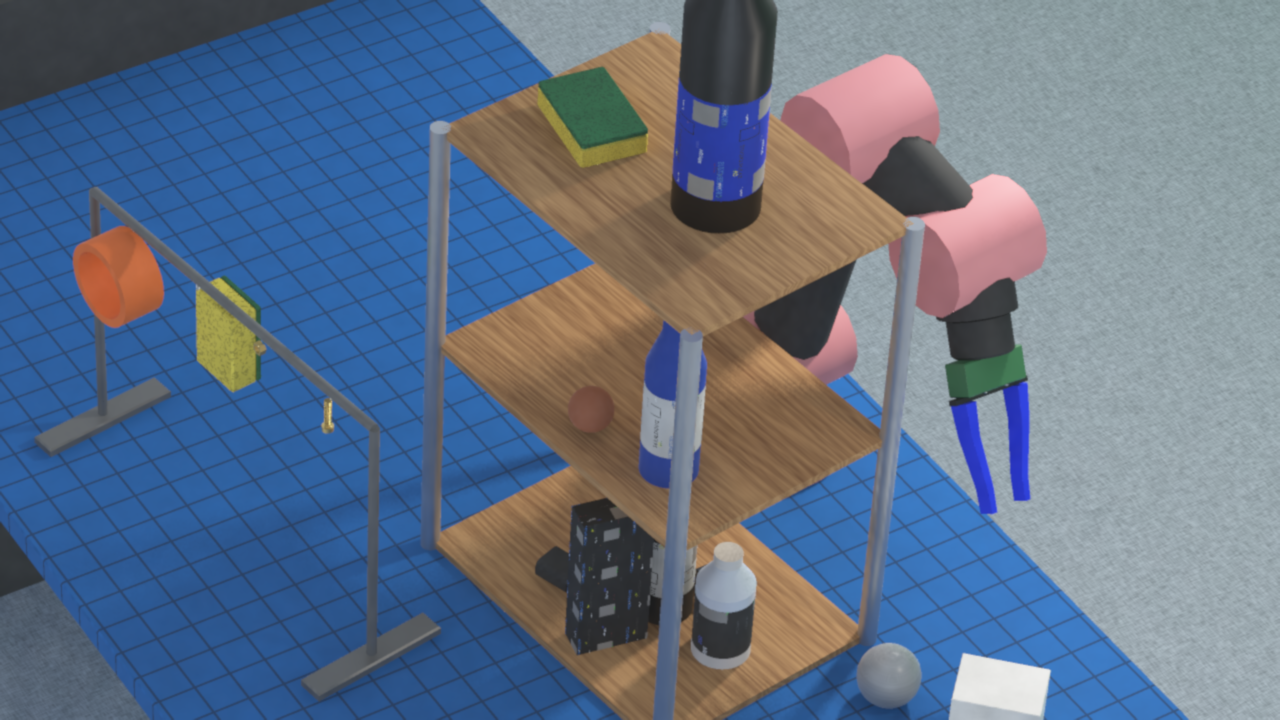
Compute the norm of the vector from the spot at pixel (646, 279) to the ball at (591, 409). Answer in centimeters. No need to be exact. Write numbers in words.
Twenty-five centimetres
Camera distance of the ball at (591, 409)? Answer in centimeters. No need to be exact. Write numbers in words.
Four hundred forty-four centimetres
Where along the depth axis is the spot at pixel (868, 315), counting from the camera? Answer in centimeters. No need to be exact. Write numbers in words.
Six hundred twenty-eight centimetres
